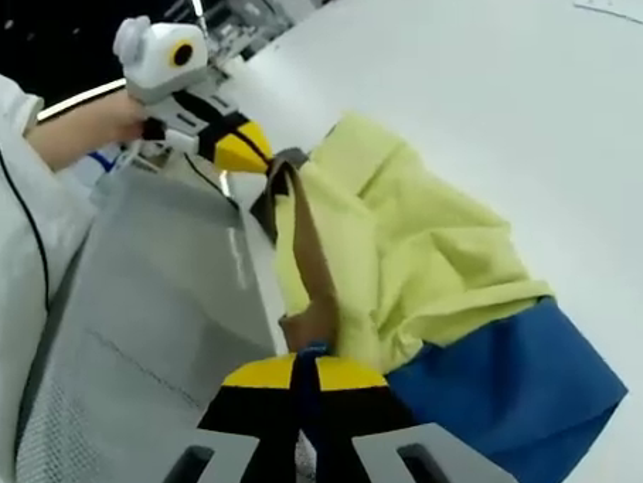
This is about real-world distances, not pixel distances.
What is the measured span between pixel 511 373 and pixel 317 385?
0.082 m

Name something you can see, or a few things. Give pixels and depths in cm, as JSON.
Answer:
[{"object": "blue cloth", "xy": [514, 394], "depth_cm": 9.4}]

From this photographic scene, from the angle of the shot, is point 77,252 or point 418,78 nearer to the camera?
point 77,252

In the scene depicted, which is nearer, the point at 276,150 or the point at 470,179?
the point at 470,179

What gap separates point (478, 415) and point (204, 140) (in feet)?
0.864

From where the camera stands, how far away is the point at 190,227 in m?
0.343

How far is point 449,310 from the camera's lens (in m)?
0.130

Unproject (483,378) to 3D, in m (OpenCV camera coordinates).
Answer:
(0.070, 0.060, 0.106)

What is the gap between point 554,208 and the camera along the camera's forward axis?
0.471ft

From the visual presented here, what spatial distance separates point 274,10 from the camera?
171.61 inches

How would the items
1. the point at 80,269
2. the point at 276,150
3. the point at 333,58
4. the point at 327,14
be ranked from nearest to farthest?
1. the point at 80,269
2. the point at 276,150
3. the point at 333,58
4. the point at 327,14

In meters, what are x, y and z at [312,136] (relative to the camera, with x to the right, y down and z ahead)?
(-0.011, -0.139, 0.381)

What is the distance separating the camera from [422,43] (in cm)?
37.0

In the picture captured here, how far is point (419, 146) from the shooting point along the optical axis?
0.247 m

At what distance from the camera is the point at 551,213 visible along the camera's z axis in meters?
0.144

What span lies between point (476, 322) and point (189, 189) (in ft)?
1.253

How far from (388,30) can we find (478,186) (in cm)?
49.3

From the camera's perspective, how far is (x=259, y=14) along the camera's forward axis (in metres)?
4.393
